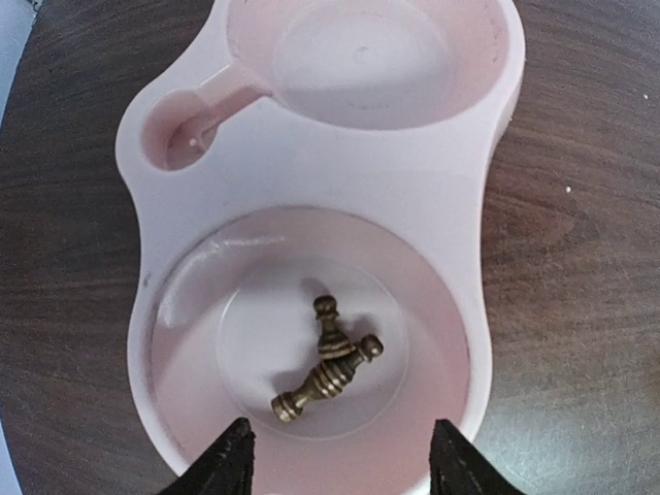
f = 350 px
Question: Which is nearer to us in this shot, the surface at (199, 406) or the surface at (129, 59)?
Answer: surface at (199, 406)

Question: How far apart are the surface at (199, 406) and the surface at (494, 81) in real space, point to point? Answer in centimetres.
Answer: 18.4

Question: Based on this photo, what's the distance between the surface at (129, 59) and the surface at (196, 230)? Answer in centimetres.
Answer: 15.8

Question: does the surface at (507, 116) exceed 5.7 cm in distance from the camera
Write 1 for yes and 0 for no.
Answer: 1

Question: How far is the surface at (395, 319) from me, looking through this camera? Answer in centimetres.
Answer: 15.8

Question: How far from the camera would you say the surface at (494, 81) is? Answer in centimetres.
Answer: 11.7

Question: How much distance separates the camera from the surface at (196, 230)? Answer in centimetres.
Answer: 11.4

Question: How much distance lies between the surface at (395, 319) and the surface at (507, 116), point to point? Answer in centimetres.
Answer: 10.5

